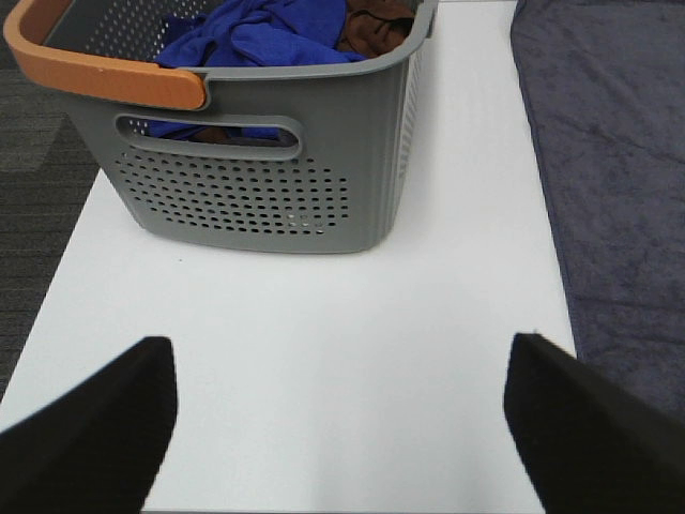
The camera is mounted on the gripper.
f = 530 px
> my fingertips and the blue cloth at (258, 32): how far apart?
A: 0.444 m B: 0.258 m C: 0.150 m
A
